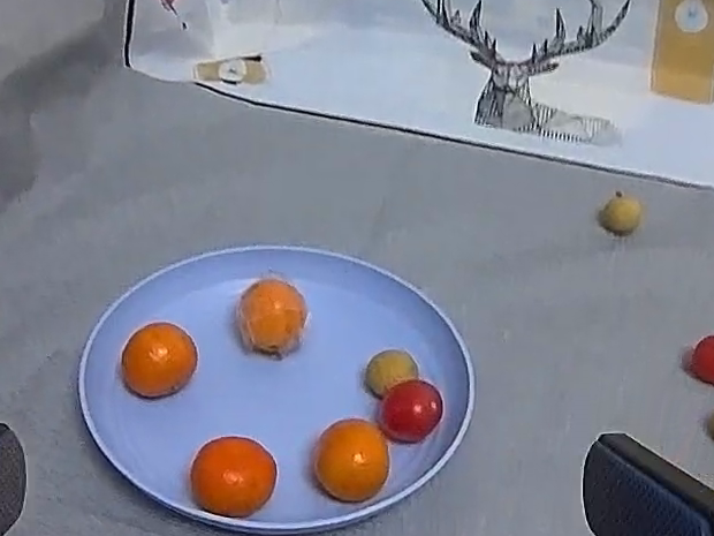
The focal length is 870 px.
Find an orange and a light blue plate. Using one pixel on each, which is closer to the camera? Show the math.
Orange: at (233, 470), depth ≈ 36.5 cm
Light blue plate: at (240, 393), depth ≈ 43.5 cm
Compare the depths: 36.5 < 43.5
Closer: orange
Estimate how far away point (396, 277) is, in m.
0.523
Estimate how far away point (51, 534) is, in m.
0.362
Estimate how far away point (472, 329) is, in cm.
48.4
